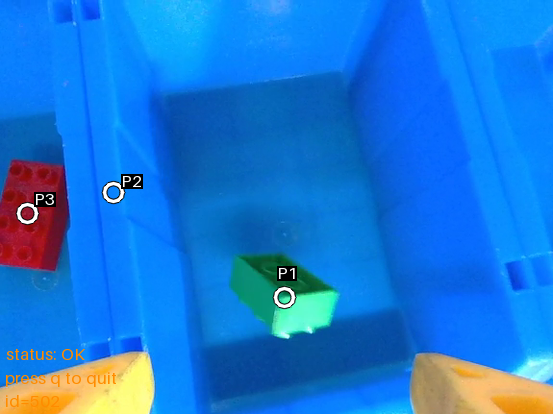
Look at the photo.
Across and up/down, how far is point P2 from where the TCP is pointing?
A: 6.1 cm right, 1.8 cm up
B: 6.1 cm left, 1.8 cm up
B
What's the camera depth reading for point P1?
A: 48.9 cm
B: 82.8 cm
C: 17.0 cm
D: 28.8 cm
C
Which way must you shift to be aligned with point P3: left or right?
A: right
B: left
B
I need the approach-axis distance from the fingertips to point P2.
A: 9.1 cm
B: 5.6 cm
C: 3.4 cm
B
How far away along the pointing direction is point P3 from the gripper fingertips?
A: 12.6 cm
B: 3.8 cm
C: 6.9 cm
A
